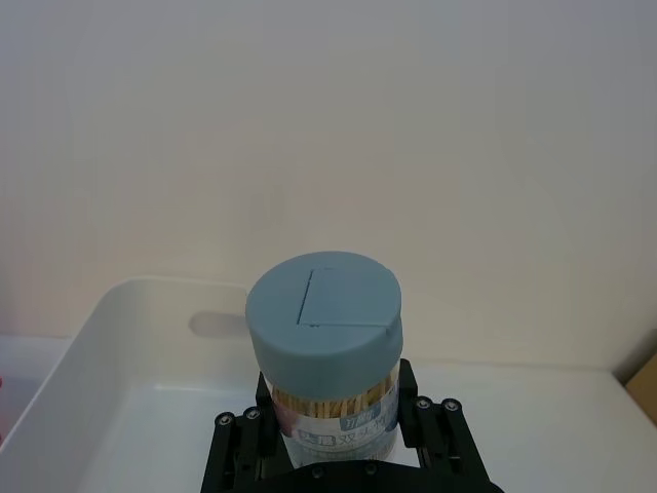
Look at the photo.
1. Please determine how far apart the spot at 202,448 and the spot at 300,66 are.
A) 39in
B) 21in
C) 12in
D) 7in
C
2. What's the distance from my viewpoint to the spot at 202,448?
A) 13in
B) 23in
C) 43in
A
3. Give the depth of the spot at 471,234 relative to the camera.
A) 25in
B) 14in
B
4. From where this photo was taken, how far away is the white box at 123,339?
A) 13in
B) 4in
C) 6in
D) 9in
A
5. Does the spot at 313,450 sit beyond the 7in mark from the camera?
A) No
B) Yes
A
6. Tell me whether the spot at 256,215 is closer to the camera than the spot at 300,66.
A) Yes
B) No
B
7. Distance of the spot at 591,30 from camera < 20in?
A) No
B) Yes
B
